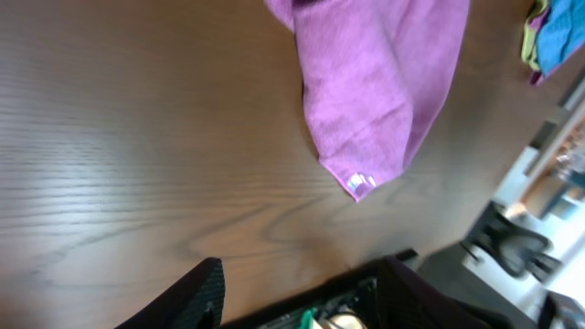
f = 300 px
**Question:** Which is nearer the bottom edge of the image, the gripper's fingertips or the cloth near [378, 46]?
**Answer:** the gripper's fingertips

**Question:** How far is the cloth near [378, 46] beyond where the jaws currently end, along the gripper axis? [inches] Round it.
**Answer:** around 7 in

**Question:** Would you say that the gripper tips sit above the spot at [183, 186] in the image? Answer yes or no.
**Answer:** no

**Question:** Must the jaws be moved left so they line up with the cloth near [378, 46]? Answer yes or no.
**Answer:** no

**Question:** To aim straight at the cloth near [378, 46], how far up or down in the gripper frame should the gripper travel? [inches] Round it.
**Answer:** up 2 in

